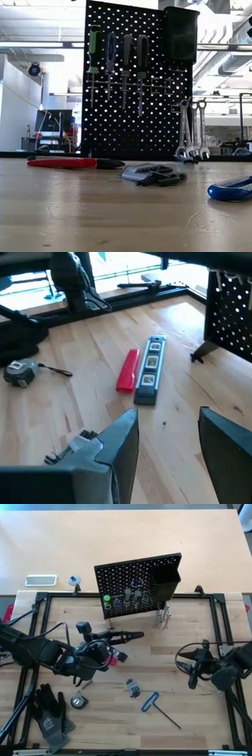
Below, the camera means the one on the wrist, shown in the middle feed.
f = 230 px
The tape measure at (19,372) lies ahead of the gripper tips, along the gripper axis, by 32.7 centimeters.
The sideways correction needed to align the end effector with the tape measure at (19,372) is 27.0 centimeters to the left.
